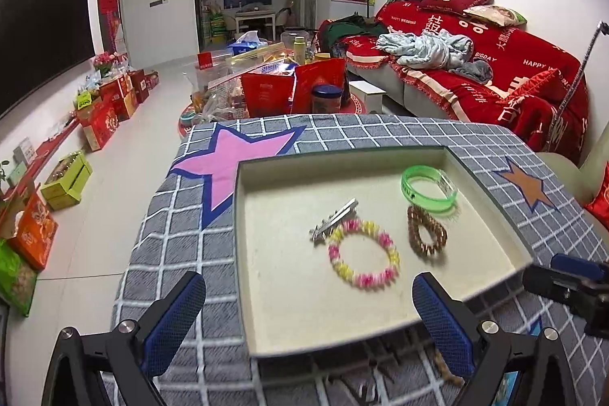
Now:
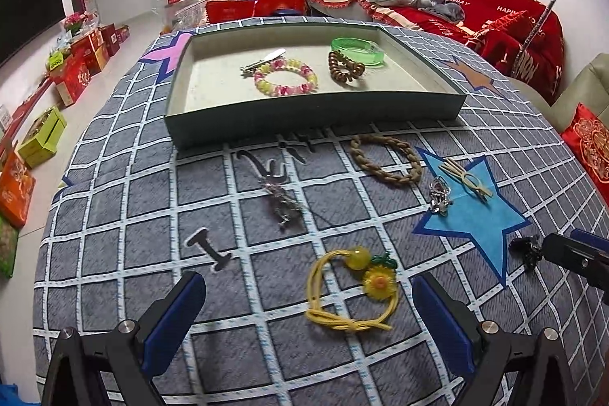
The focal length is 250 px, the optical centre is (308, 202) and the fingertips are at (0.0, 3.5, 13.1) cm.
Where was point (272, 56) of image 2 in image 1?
[342, 211]
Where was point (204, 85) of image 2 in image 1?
[266, 252]
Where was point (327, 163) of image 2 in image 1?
[412, 377]
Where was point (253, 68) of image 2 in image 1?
[325, 231]
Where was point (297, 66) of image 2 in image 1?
[374, 231]
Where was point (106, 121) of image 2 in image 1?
[149, 279]
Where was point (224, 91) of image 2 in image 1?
[294, 267]
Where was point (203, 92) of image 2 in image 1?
[269, 268]
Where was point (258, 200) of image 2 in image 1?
out of view
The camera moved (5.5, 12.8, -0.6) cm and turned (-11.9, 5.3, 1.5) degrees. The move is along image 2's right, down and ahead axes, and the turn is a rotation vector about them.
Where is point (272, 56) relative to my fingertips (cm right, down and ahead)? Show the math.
Match in image 1: (342, 211)
Lens distortion: too large to triangulate
Depth by eye ≈ 25.9 cm
Right of the camera ≈ -4.4 cm
Down from the camera ≈ -17.4 cm
Offset = (right, down, depth) − fingertips = (-4.4, -17.4, 25.9) − (0.0, 3.5, 13.1) = (-4.4, -20.9, 12.8) cm
Between the fingers? no
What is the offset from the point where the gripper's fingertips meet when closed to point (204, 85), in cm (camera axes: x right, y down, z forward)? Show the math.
Match in image 1: (266, 252)
Lens distortion: too large to triangulate
Depth by eye ≈ 23.6 cm
Right of the camera ≈ -11.5 cm
Down from the camera ≈ -12.9 cm
Offset = (right, down, depth) − fingertips = (-11.5, -12.9, 23.6) − (0.0, 3.5, 13.1) = (-11.5, -16.4, 10.5) cm
Between the fingers? no
